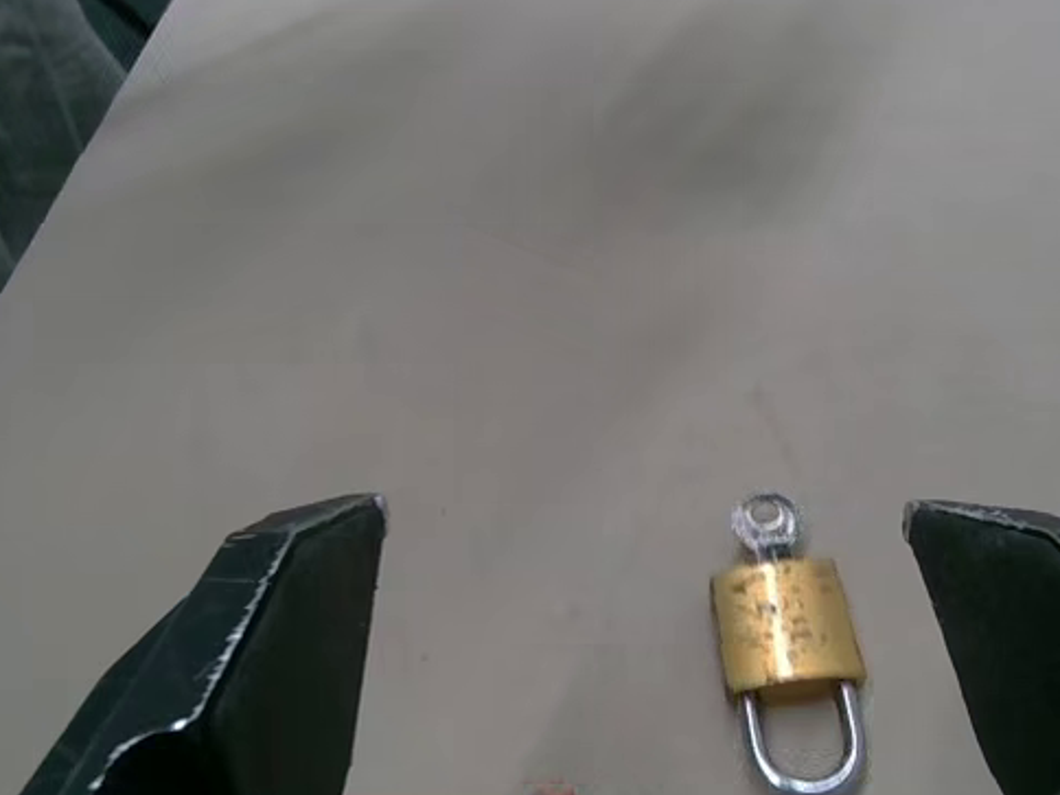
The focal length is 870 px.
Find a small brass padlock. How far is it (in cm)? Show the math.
Position in the image: (780, 605)
Edge pixels: (723, 666), (854, 629)
Size in pixels = sqrt((854 - 723)^2 + (666 - 629)^2) = 136 px
Actual size: about 2.2 cm
Distance = focal length * actual size / size in pixels = 870 * 2.2 / 136 = 14.1 cm
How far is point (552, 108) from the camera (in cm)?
24.8
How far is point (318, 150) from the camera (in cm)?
25.2
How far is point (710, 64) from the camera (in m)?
0.252
